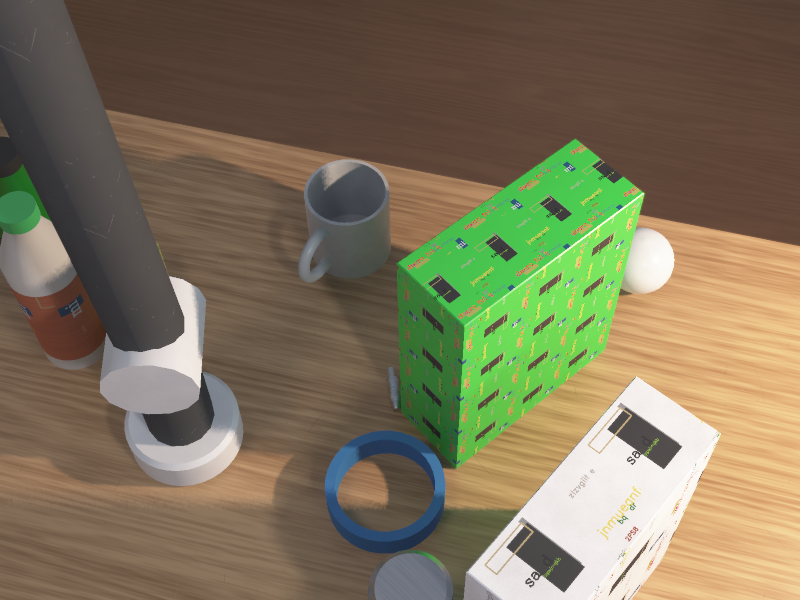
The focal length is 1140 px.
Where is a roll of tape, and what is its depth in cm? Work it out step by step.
Position in the image: (385, 446)
Edges: (325, 492), (444, 492)
Size in the image = 444 - 325 = 119 px
Physical size ≈ 9.0 cm
Depth = focal length * physical size / size in the image = 1140 * 9.0 / 119 = 86.2 cm
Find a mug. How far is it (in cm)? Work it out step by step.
Position in the image: (346, 203)
Edges: (344, 160), (344, 277)
Size in the image = 277 - 160 = 117 px
Physical size ≈ 10.1 cm
Depth = focal length * physical size / size in the image = 1140 * 10.1 / 117 = 98.4 cm
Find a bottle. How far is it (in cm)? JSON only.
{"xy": [48, 285], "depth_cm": 85.9}
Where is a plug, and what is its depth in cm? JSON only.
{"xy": [393, 390], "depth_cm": 93.0}
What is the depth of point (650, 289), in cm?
96.3
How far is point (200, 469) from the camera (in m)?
0.876
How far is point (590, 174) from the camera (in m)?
0.796
